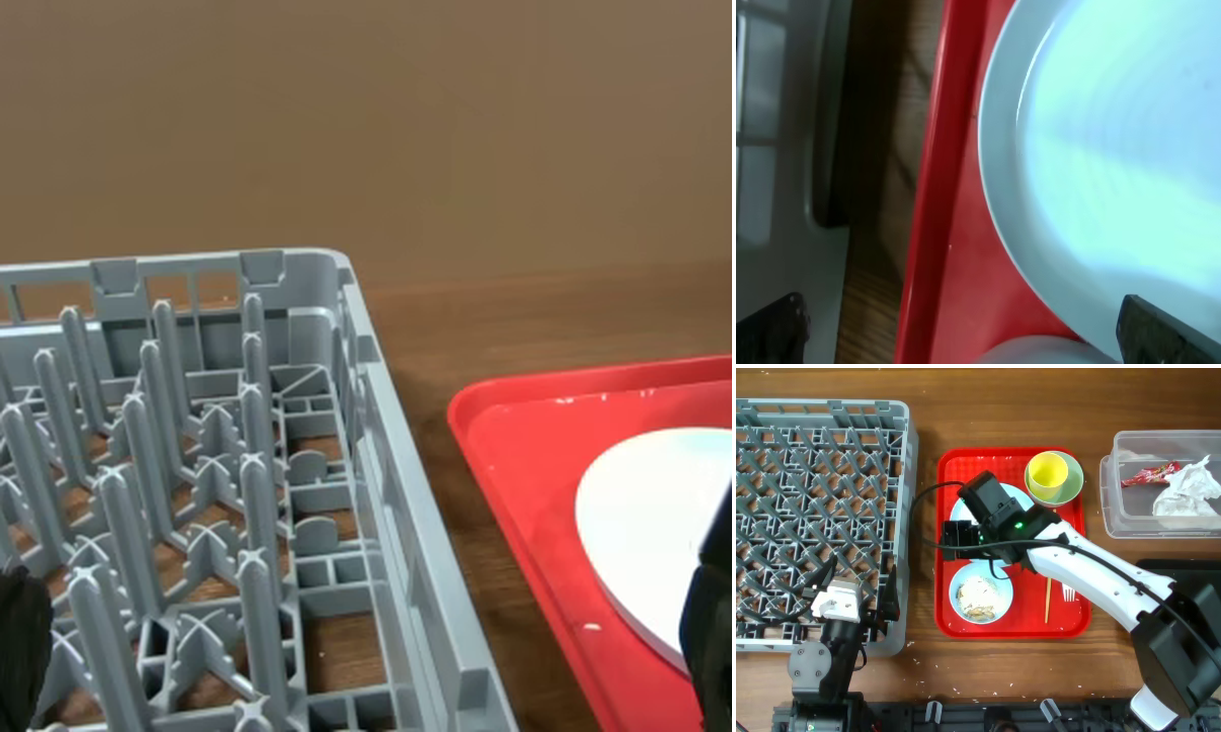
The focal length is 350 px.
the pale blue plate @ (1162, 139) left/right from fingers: 8 cm to the right
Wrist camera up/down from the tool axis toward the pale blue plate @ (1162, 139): up
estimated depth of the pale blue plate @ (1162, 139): 14 cm
